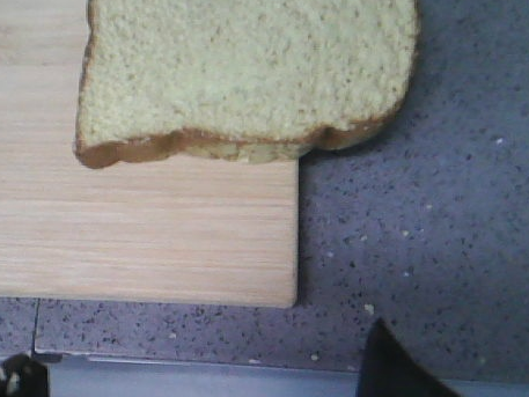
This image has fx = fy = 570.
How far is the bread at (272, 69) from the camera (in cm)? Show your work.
Physical span ~ 13.6 cm
Opposite edges: (83, 69), (411, 69)
Span in pixels = 411 - 83 = 328 px
Depth = focal length * physical span / span in pixels = 570 * 13.6 / 328 = 23.6 cm
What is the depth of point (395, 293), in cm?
23.8
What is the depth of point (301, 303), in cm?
24.2
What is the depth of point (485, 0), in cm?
26.9
